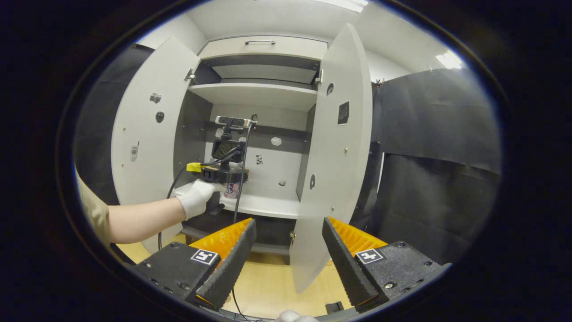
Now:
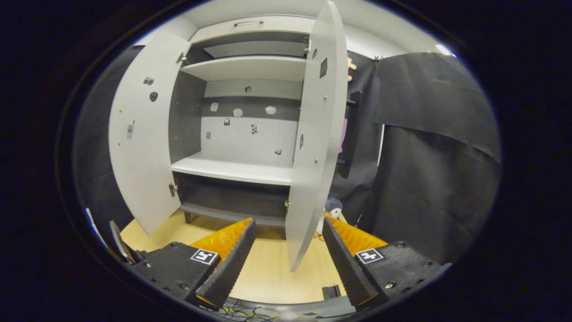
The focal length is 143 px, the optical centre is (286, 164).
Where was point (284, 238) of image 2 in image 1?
[288, 263]
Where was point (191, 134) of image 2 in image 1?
[195, 160]
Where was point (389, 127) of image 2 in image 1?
[390, 155]
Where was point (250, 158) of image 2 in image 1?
[254, 188]
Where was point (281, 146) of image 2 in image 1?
[285, 177]
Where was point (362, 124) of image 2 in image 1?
hidden
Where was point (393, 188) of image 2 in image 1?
[392, 214]
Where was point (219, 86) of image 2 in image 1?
[225, 110]
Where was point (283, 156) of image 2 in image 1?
[287, 188]
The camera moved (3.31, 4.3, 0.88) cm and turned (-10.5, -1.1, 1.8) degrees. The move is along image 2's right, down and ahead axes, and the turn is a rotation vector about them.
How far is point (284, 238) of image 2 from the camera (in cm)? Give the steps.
Same point in image 1: (288, 263)
Lens distortion: too large to triangulate
Depth ≈ 52.3 cm
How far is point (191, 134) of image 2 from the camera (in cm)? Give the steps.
Same point in image 1: (195, 160)
Lens distortion: too large to triangulate
Depth ≈ 54.0 cm
